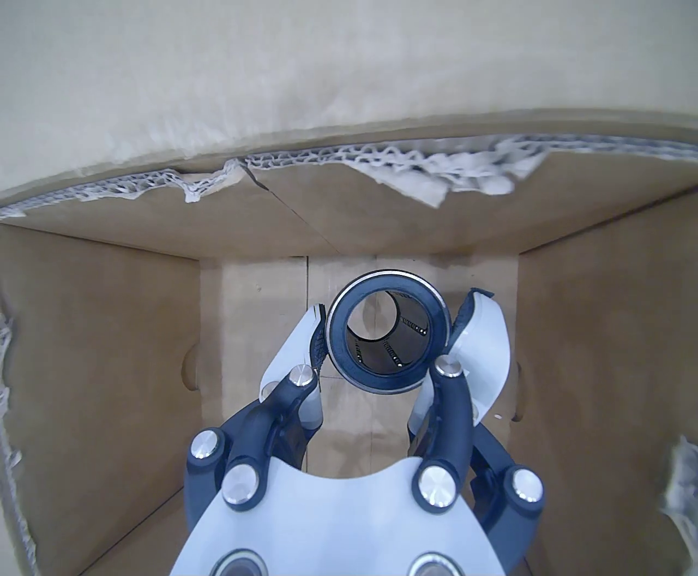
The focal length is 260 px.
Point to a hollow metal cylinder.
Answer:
[398, 349]

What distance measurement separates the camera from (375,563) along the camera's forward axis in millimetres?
48

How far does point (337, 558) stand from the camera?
4.8 cm
